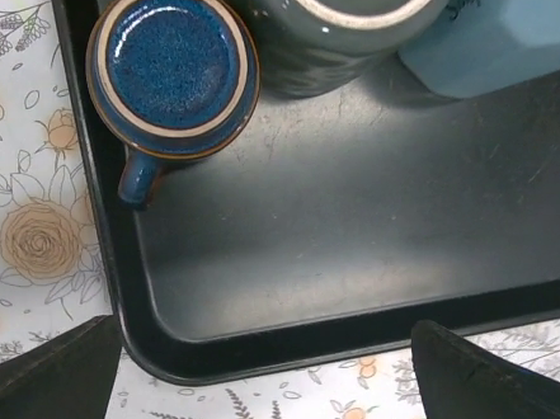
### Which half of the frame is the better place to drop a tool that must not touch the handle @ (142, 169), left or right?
right

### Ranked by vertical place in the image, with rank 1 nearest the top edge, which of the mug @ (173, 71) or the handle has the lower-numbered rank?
the mug

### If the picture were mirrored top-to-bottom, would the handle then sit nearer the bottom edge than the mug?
no

